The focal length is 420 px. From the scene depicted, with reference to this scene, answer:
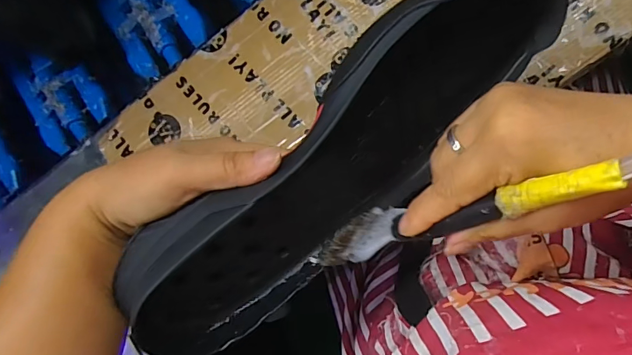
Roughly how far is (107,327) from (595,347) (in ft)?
0.789

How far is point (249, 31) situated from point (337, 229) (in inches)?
9.33

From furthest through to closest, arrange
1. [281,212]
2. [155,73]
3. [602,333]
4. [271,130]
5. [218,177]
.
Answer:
[155,73] → [271,130] → [281,212] → [218,177] → [602,333]

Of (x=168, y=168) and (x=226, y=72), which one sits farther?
(x=226, y=72)

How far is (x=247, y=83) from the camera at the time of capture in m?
0.419

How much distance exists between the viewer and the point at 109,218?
240 mm

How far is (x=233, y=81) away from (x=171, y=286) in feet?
0.763

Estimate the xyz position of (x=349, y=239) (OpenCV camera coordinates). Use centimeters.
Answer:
(2.2, 3.9, 27.1)

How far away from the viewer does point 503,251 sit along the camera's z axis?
334 mm

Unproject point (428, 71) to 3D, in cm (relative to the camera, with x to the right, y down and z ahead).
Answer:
(7.1, -6.6, 25.7)

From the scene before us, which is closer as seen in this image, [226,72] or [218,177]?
[218,177]

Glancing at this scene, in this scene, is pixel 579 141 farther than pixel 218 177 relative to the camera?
No

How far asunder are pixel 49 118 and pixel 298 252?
411mm

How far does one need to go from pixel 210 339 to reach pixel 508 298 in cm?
17.7

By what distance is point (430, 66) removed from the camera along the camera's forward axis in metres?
0.255

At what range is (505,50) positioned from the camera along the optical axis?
0.269m

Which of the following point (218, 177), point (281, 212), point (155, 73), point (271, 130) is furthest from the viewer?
point (155, 73)

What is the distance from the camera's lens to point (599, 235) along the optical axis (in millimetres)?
307

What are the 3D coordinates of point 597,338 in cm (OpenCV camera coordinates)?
(11.0, 6.3, 15.5)

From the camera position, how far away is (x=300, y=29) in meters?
0.406

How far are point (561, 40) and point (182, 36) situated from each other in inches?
15.50

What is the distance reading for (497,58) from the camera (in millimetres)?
272

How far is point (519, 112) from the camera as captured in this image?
0.540 feet
